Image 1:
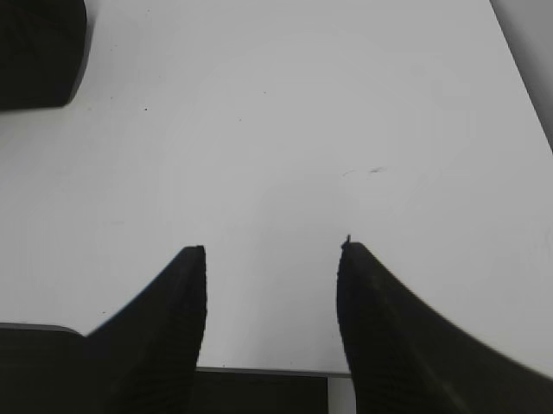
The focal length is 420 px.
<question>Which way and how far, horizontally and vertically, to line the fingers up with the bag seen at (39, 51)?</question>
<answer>22.2cm to the left / 2.5cm up</answer>
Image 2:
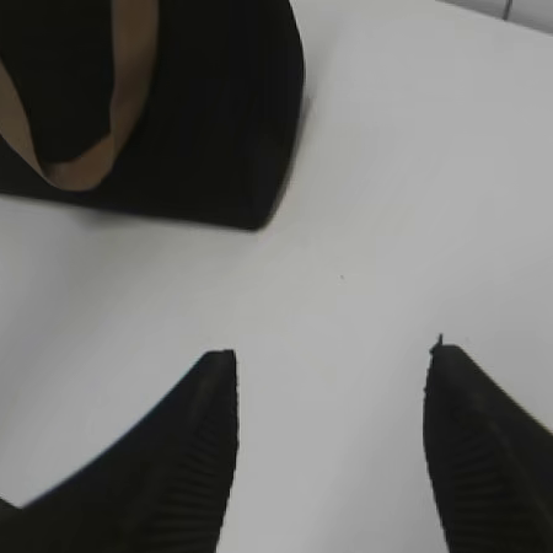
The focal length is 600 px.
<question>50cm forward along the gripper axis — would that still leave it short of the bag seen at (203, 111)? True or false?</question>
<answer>false</answer>
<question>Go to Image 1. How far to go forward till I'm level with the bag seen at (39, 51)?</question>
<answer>34.2cm</answer>
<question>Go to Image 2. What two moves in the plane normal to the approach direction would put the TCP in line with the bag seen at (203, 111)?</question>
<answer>8.1cm to the left / 0.5cm up</answer>
